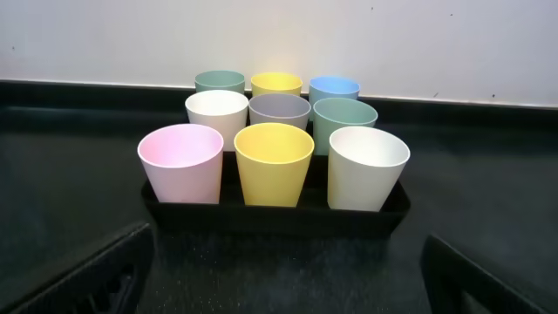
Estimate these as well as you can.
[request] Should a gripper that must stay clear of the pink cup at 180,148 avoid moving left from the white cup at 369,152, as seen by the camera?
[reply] yes
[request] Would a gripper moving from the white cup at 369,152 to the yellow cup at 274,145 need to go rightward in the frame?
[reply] no
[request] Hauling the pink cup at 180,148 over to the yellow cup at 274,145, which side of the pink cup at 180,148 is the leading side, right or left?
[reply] right
